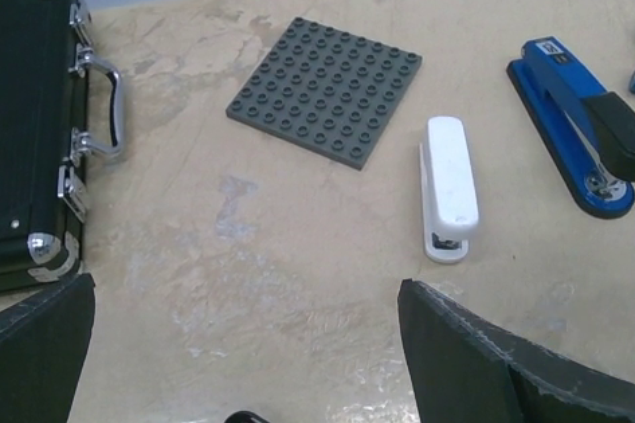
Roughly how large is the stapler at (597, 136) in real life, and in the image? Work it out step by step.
Physical size ≈ 14.3 cm
Edges: (545, 38), (633, 201)
Size in the image = sqrt((633 - 545)^2 + (201 - 38)^2) = 185 px
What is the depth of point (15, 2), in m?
0.466
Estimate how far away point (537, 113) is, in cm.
41.6
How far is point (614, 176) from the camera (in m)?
0.350
